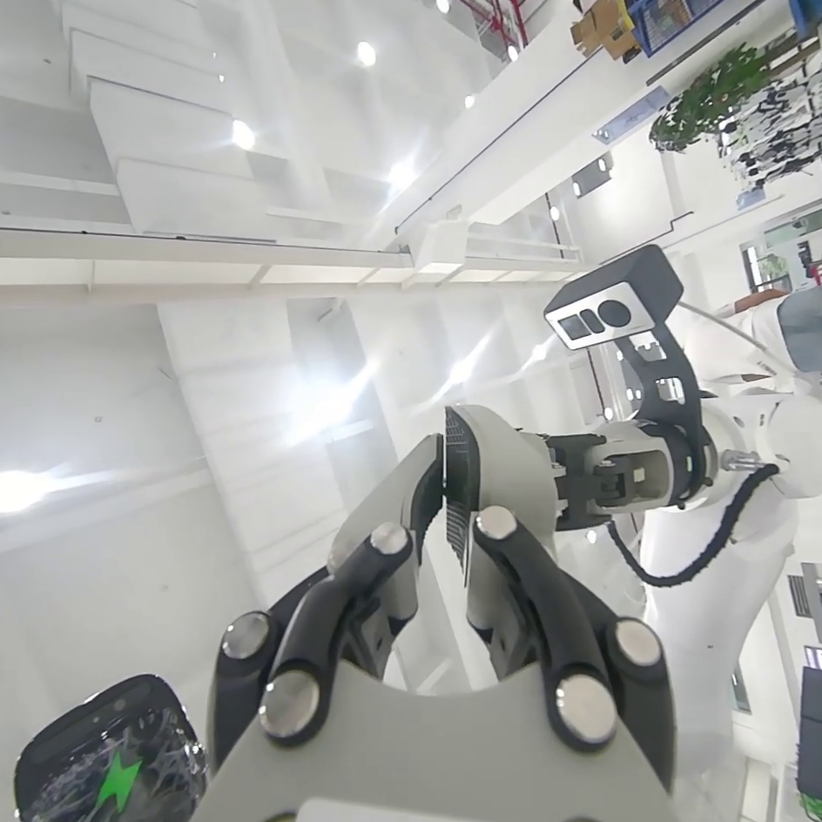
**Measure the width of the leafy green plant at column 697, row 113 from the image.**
Roughly 1.8 ft.

